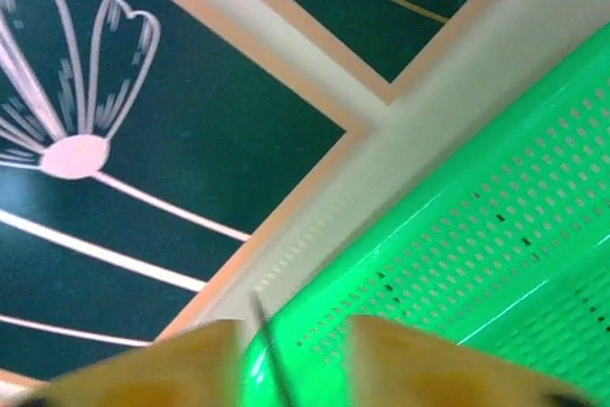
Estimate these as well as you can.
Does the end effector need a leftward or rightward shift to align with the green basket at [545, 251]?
right
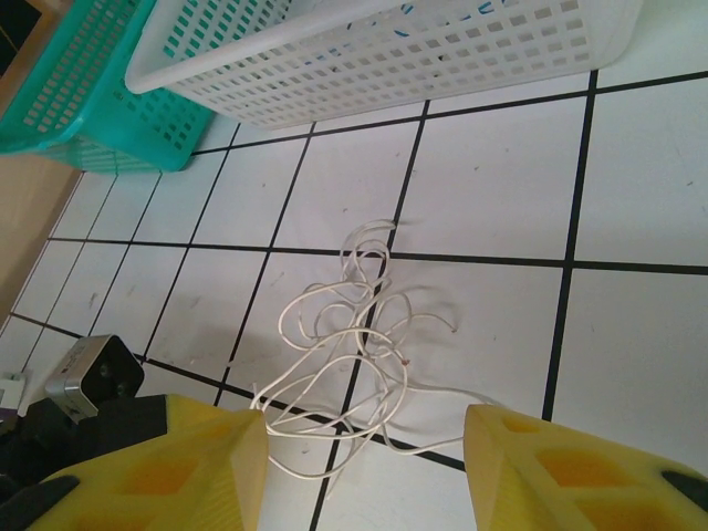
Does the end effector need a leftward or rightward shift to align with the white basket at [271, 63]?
left
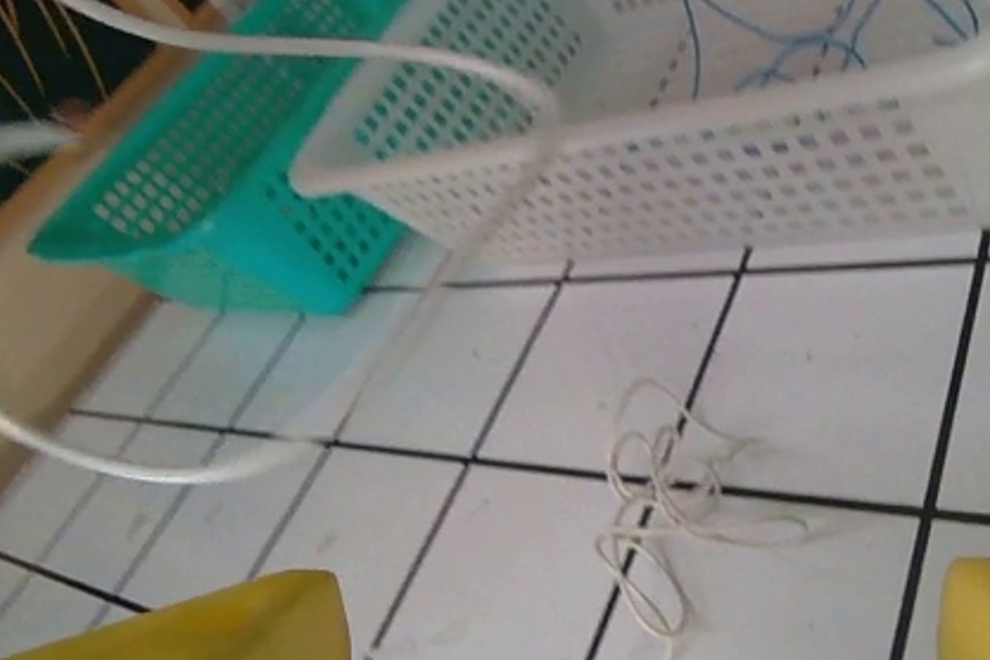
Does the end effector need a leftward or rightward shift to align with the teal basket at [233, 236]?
left
